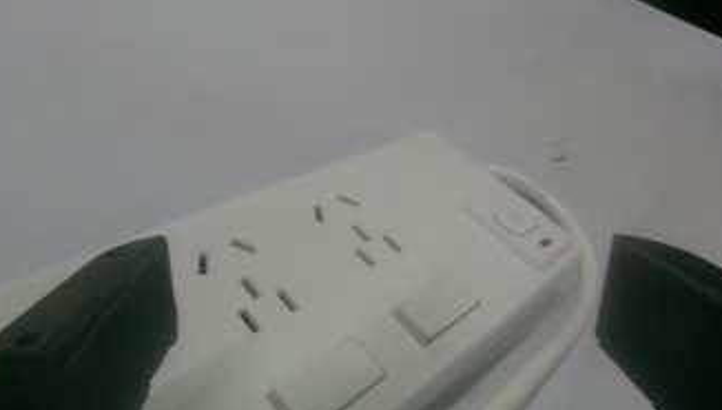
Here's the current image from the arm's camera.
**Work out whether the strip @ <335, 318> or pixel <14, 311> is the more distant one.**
The strip @ <335, 318>, I'd say.

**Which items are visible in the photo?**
A power strip with its cord, a pale surface, and two dark gripper fingers.

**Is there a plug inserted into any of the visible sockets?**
No, none is inserted.

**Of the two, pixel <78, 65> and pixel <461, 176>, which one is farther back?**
Pixel <78, 65> is farther.

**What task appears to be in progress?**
The gripper appears to be positioned over a power strip, possibly to press a switch or interact with a socket.

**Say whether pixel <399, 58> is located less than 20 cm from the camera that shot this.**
No

